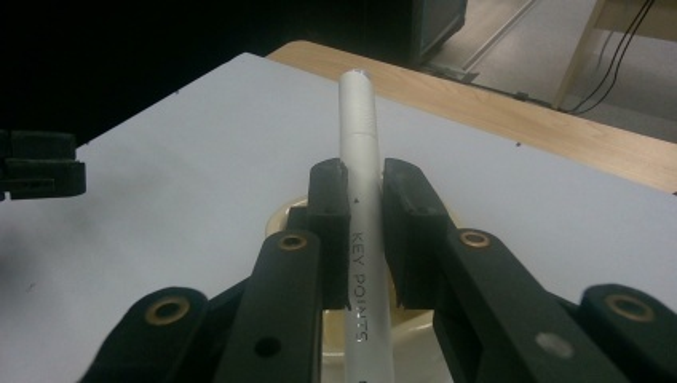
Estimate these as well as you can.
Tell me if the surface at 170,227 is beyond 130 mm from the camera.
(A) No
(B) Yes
(B)
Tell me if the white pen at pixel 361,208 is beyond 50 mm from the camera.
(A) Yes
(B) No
(A)
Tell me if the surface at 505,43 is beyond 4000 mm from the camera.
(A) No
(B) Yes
(A)
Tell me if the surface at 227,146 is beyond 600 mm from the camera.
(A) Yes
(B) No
(B)
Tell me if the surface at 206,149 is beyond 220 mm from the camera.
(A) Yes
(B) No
(A)
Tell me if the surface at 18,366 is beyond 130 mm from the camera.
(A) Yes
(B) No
(A)
